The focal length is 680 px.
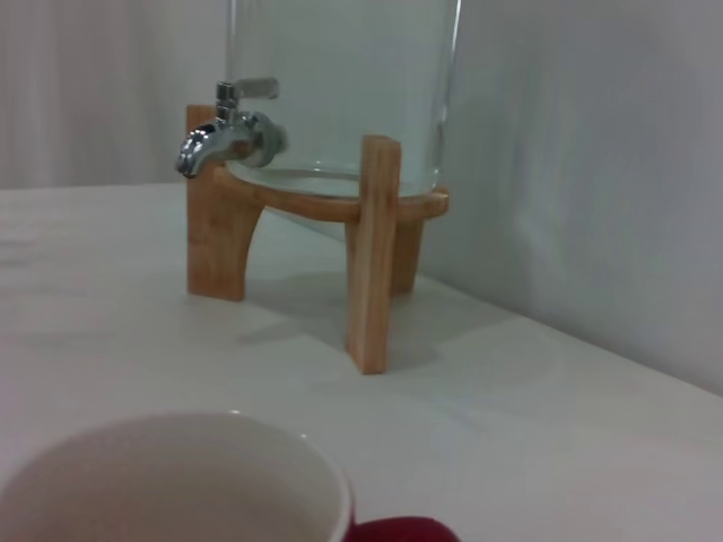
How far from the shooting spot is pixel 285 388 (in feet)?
1.286

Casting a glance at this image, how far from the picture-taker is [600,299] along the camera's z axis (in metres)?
0.503

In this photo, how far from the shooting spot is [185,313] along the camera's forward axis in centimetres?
48.7

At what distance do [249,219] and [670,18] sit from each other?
1.022 feet

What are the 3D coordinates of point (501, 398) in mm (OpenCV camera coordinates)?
(79, 74, 409)

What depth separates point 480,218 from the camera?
1.890ft

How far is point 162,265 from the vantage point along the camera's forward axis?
58.8 centimetres

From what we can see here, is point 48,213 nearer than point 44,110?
Yes

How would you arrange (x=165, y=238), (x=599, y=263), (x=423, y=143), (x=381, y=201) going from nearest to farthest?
1. (x=381, y=201)
2. (x=423, y=143)
3. (x=599, y=263)
4. (x=165, y=238)

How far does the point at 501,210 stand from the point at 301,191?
204 millimetres

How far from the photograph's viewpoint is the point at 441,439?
1.166 ft

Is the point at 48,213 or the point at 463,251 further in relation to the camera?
the point at 48,213

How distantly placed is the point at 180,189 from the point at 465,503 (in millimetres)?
695

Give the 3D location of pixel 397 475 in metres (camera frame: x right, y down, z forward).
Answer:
(0.013, 0.094, 0.320)

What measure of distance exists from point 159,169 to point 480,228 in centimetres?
59.3

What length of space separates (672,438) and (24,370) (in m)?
0.362

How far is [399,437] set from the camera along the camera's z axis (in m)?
0.354

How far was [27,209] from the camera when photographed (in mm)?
718

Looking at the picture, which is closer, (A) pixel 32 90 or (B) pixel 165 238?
(B) pixel 165 238

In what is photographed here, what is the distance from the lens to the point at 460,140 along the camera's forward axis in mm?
581

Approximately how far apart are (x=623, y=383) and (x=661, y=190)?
0.131 m

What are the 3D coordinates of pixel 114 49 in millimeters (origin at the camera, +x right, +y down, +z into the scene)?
(-390, -345, 1059)

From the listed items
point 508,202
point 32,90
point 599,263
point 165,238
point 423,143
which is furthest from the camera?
point 32,90
